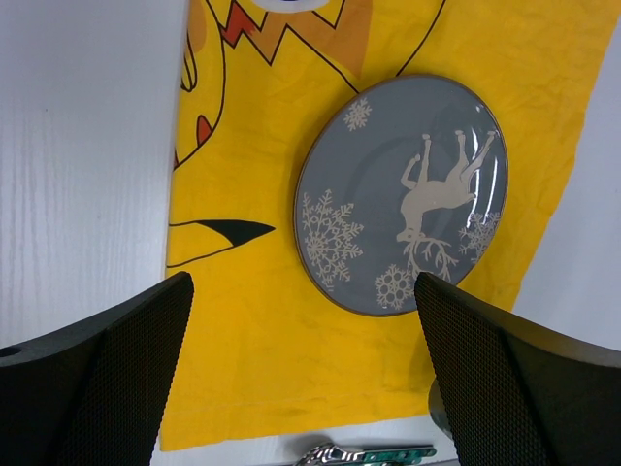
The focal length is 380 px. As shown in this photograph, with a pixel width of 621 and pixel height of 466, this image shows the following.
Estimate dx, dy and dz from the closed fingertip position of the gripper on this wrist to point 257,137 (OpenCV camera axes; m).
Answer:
(-0.037, -0.090, 0.132)

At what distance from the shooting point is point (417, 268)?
36.7 centimetres

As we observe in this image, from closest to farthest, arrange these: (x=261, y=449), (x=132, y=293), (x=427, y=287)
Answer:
(x=427, y=287) < (x=132, y=293) < (x=261, y=449)

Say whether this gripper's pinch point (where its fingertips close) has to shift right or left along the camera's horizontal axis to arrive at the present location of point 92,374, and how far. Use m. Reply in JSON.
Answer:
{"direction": "left", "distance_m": 0.044}

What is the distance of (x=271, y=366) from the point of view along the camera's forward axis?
35.3 centimetres

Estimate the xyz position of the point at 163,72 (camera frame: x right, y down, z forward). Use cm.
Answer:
(-9.8, -10.7, 24.9)

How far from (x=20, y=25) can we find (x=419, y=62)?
0.882ft

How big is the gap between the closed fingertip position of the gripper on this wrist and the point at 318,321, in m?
0.215

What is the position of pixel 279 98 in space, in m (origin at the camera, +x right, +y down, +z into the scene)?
(-0.023, -0.100, 0.278)

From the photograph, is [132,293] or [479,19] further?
[479,19]

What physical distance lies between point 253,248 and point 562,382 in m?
0.259

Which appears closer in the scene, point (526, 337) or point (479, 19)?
point (526, 337)

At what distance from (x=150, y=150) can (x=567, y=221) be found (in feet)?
1.438

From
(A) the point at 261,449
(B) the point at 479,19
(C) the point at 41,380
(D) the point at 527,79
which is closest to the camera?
(C) the point at 41,380

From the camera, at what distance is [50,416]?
6.8 centimetres

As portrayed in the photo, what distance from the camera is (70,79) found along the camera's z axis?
0.234m

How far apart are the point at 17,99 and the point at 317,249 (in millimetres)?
224

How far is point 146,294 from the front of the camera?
4.65 inches

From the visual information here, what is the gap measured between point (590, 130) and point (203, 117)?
39.4 cm

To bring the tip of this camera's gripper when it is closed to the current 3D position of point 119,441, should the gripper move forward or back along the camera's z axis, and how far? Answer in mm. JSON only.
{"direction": "back", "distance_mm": 57}

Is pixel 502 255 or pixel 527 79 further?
pixel 502 255

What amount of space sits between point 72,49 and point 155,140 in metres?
0.069

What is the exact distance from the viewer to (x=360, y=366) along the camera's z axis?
39.2cm

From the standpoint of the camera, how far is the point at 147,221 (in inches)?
10.88

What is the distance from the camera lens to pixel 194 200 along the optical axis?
0.280m

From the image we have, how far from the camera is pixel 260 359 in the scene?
1.137 feet

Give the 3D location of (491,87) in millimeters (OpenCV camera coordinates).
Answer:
(158, -130, 333)
